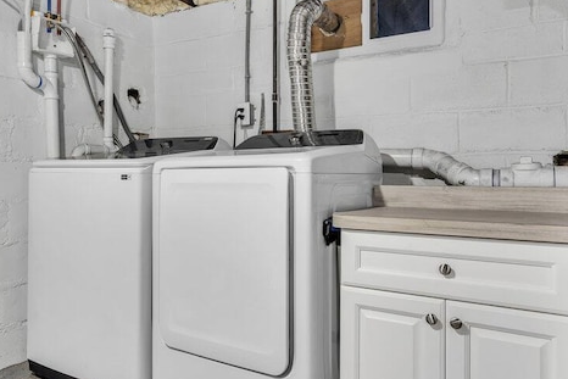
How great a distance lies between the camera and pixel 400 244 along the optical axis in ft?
4.81

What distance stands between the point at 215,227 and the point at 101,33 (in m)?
1.65

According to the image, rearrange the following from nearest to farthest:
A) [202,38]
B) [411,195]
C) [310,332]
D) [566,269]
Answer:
[566,269] < [310,332] < [411,195] < [202,38]

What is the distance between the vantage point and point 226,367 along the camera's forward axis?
1654 millimetres

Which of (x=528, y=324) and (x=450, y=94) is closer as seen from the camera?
(x=528, y=324)

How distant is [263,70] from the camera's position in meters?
2.70

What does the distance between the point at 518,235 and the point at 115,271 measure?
4.66ft

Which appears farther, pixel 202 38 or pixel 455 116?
pixel 202 38

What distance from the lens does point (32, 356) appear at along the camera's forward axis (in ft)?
6.85

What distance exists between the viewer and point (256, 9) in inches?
106

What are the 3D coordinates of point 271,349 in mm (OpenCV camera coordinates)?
(-43, 512, 1534)

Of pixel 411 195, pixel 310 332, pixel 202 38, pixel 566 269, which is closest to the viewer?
pixel 566 269

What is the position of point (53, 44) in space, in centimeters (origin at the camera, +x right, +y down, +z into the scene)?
(-116, -73, 228)

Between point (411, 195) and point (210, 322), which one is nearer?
point (210, 322)

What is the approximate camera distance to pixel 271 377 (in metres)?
1.57

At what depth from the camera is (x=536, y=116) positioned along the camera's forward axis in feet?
6.81

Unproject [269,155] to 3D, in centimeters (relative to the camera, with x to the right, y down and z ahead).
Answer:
(-5, -11, 156)

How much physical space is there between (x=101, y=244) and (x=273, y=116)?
1.19 metres

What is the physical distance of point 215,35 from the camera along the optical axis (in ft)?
9.30

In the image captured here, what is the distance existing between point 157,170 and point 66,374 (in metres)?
0.99

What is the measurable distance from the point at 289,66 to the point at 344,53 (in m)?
0.39

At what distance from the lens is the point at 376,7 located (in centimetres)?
244

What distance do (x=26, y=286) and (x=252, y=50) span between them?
5.72ft
